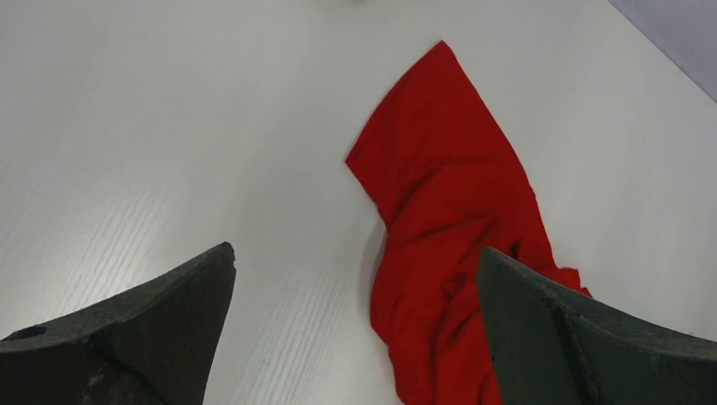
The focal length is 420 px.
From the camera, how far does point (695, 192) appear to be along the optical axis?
56.6 centimetres

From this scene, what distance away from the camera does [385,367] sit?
367 mm

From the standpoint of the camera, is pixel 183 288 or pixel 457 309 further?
pixel 457 309

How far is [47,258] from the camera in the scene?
27.9 centimetres

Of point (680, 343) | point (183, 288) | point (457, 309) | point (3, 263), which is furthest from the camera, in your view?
point (457, 309)

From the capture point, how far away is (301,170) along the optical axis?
35.2 centimetres

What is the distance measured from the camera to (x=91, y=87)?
29.7cm

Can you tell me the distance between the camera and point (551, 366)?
0.093 metres

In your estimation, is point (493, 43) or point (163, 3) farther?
point (493, 43)

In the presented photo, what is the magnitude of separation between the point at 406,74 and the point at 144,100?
0.743ft

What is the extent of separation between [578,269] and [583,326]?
435mm

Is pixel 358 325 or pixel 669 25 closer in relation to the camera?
pixel 358 325

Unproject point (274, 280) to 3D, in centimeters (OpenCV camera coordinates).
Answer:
(-6.7, 6.2, 33.6)

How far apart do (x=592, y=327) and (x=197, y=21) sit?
13.54 inches

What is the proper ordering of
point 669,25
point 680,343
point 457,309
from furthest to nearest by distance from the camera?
point 669,25, point 457,309, point 680,343

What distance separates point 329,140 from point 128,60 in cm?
16.3

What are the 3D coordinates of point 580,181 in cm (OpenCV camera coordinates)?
(25.4, -2.5, 48.0)

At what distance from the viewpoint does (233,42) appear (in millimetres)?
339

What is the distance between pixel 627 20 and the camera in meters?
0.541

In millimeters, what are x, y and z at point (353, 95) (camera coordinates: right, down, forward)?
(-5, -96, 376)

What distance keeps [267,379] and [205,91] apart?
230mm

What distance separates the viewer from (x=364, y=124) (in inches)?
14.89

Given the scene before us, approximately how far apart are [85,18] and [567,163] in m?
0.473
